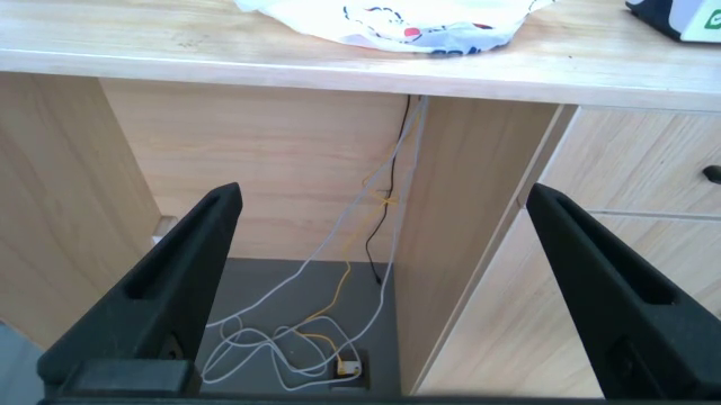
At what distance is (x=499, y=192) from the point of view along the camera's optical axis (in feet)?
1.51

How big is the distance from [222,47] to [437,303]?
0.58 metres

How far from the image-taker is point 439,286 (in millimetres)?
700

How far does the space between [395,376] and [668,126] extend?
93.4 centimetres

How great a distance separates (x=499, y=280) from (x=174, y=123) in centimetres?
81.8

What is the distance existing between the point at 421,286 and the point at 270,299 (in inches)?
21.80

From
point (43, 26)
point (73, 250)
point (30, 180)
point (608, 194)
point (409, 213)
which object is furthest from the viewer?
point (409, 213)

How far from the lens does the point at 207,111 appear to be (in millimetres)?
888

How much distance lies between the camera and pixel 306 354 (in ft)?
3.56

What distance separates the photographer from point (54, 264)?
2.371ft

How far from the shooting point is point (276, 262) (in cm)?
127.4

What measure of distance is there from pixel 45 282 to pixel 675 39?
40.20 inches

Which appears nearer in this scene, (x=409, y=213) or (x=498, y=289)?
(x=498, y=289)

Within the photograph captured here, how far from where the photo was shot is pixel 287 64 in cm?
28.6

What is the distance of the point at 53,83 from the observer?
722 millimetres

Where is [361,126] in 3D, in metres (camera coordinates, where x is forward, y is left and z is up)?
(0.909, -0.003, 0.199)

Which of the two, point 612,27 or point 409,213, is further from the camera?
point 409,213

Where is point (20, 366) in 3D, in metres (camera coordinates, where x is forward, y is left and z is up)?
(1.055, 0.949, -0.441)

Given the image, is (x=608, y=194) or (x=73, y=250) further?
(x=73, y=250)

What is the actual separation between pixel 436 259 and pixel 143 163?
80.6 centimetres

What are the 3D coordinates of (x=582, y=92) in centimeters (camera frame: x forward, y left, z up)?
(30.4, -18.1, 9.4)

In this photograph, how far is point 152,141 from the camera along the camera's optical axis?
37.40 inches

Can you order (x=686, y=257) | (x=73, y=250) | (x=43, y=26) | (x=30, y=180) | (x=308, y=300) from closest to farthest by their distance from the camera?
(x=43, y=26) < (x=686, y=257) < (x=30, y=180) < (x=73, y=250) < (x=308, y=300)
